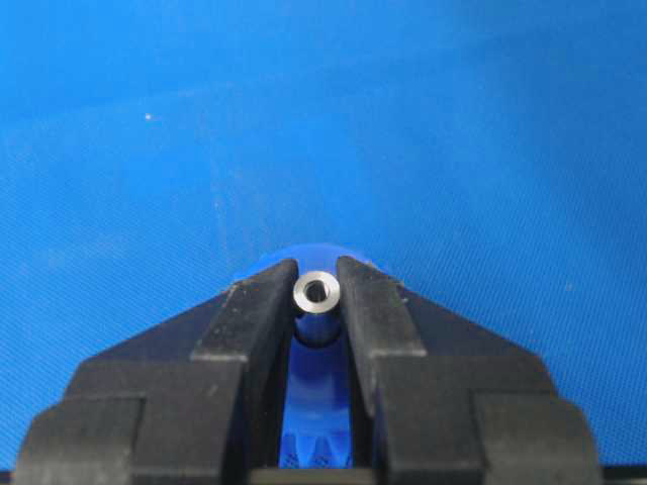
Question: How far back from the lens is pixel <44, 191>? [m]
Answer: 0.232

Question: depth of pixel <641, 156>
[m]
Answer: 0.228

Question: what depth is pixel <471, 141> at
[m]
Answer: 0.235

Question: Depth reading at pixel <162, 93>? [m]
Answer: 0.248

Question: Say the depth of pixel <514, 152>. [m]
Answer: 0.232

